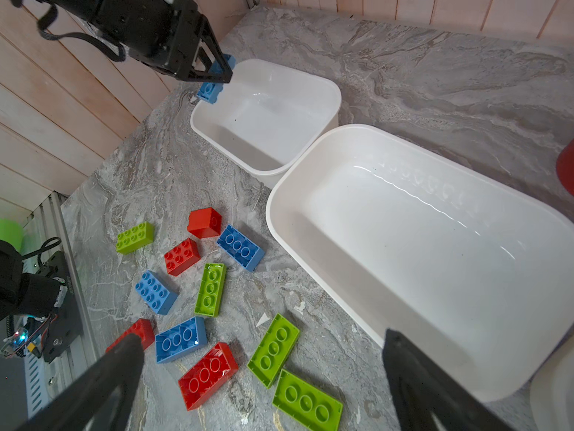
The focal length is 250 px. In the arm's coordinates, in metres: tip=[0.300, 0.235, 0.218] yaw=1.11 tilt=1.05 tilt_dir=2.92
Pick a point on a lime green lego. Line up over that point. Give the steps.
Lime green lego: at (215, 271)
Spot straight below the gripper: (339, 360)
Error right in the image ≈ -0.154 m
Error up in the image ≈ 0.100 m
Image right, in the arm's axes = (cos(yaw), sin(yaw)) = (cos(1.11), sin(1.11)) = (0.445, 0.896)
Image up, in the arm's axes = (-sin(yaw), cos(yaw)) = (-0.896, 0.445)
Move = error right × image right + error up × image up = -0.154 × (0.445, 0.896) + 0.100 × (-0.896, 0.445) = (-0.158, -0.093) m
New position = tip + move = (0.300, 0.235) + (-0.158, -0.093) = (0.142, 0.142) m
Distance to move = √((-0.158)² + (-0.093)²) = 0.183 m
Lined up to begin with (within 0.02 m)? 0.183 ≥ 0.02, so no
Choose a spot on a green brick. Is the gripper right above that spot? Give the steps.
Green brick: at (301, 400)
Spot straight below the gripper: (339, 360)
Error right in the image ≈ -0.040 m
Error up in the image ≈ -0.033 m
Image right, in the arm's axes = (cos(yaw), sin(yaw)) = (cos(1.11), sin(1.11)) = (0.445, 0.896)
Image up, in the arm's axes = (-sin(yaw), cos(yaw)) = (-0.896, 0.445)
Move = error right × image right + error up × image up = -0.040 × (0.445, 0.896) + (-0.033) × (-0.896, 0.445) = (0.012, -0.051) m
New position = tip + move = (0.300, 0.235) + (0.012, -0.051) = (0.312, 0.184) m
Distance to move = √(0.012² + (-0.051)²) = 0.052 m
Lined up (within 0.02 m)? 0.052 ≥ 0.02, so no
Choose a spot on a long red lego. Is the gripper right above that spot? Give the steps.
Long red lego: at (217, 367)
Spot straight below the gripper: (339, 360)
Error right in the image ≈ -0.137 m
Error up in the image ≈ -0.008 m
Image right, in the arm's axes = (cos(yaw), sin(yaw)) = (cos(1.11), sin(1.11)) = (0.445, 0.896)
Image up, in the arm's axes = (-sin(yaw), cos(yaw)) = (-0.896, 0.445)
Move = error right × image right + error up × image up = -0.137 × (0.445, 0.896) + (-0.008) × (-0.896, 0.445) = (-0.054, -0.126) m
New position = tip + move = (0.300, 0.235) + (-0.054, -0.126) = (0.246, 0.109) m
Distance to move = √((-0.054)² + (-0.126)²) = 0.137 m
Lined up (within 0.02 m)? 0.137 ≥ 0.02, so no
